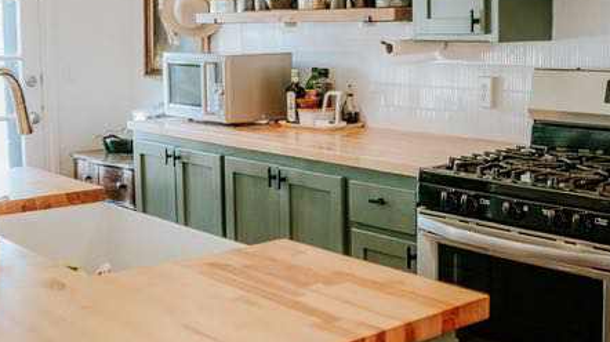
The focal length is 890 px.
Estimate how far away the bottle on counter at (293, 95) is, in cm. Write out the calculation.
Edges: (296, 67), (292, 124)
True size ≈ 28.1 cm
Size in the image = √((296 − 292)² + (124 − 67)²) = 57 px
Depth = focal length × true size ÷ size in the image = 890 × 28.1 ÷ 57 = 438.8 cm
